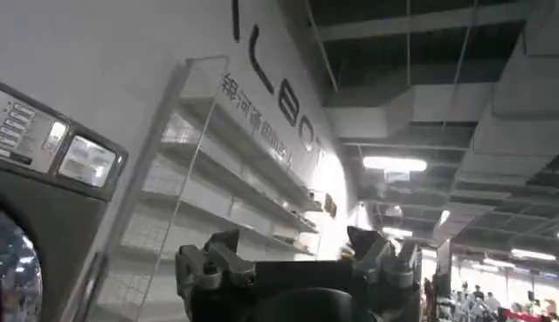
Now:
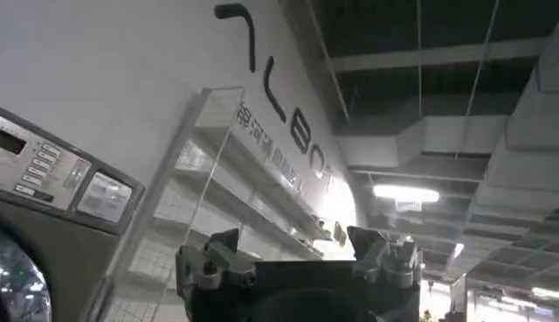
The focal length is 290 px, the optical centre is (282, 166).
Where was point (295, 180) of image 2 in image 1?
[285, 152]
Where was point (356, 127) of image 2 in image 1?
[345, 98]
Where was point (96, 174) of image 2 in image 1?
[76, 137]
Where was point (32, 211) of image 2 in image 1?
[10, 173]
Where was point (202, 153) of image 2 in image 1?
[188, 125]
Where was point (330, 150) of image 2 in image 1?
[319, 122]
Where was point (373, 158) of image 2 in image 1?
[362, 130]
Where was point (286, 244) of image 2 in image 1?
[277, 216]
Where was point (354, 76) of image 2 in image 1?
[342, 45]
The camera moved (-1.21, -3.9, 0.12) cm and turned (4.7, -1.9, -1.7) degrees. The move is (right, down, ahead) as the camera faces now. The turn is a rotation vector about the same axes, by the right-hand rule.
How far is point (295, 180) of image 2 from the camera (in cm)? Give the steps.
In image 1: (285, 152)
Lens distortion: small
With the camera's turn undone = (285, 152) rotated by (-4.7, 1.9, 1.7) degrees = (295, 176)
Shift in y = 176 − 180 = -4 px, too small to triangulate
Estimated depth ≈ 367.9 cm
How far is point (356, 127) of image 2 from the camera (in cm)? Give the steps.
In image 1: (345, 98)
Lens distortion: small
With the camera's turn undone = (345, 98) rotated by (-4.7, 1.9, 1.7) degrees = (356, 124)
Shift in y = 124 − 127 = -3 px, too small to triangulate
Estimated depth ≈ 475.0 cm
